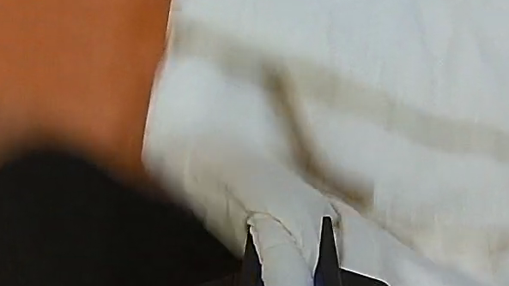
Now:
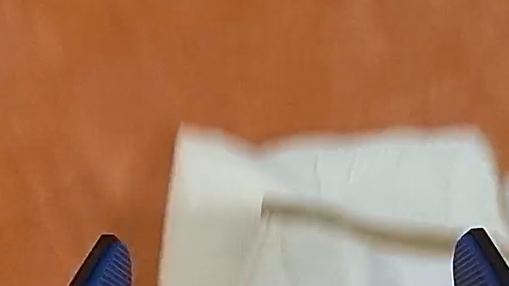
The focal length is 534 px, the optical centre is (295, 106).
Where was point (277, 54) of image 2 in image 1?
out of view
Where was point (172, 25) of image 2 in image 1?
out of view
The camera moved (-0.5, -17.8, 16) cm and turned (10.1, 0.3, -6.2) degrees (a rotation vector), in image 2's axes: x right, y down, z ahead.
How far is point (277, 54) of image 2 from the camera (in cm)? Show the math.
In image 1: out of view, so can't triangulate
Depth by eye ≈ 35.1 cm
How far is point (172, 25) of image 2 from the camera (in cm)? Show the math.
In image 1: out of view, so can't triangulate
Depth by eye ≈ 32.6 cm
